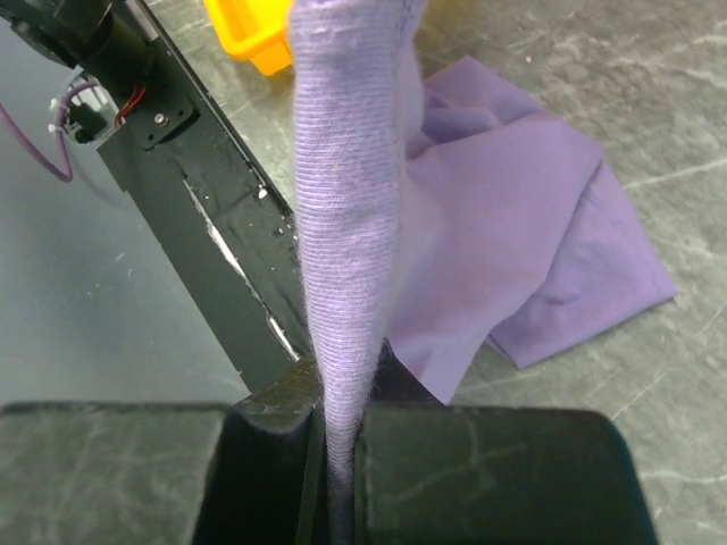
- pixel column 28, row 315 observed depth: 460 mm
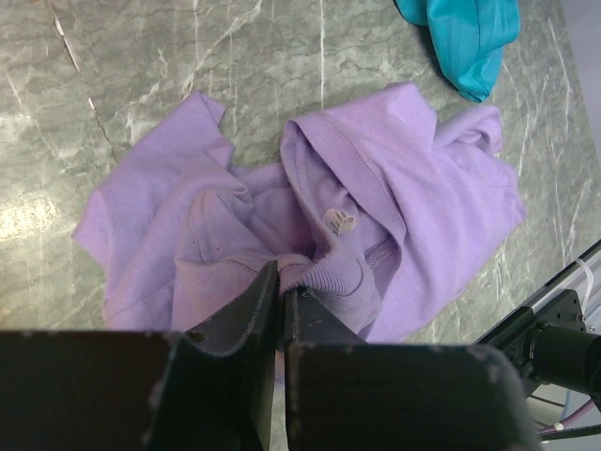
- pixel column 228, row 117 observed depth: 271 mm
